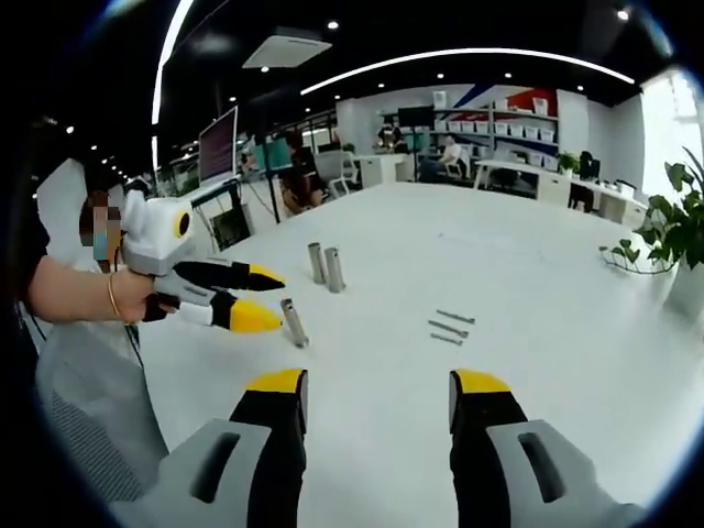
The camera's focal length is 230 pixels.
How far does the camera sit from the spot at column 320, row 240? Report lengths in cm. 52.7
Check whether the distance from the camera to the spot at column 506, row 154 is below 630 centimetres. Yes
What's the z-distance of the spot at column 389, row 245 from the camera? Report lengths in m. 0.467
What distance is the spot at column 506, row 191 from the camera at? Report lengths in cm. 327.4
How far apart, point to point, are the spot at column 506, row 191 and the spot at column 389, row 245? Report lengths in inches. 151.1
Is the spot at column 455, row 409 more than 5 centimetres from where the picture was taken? Yes
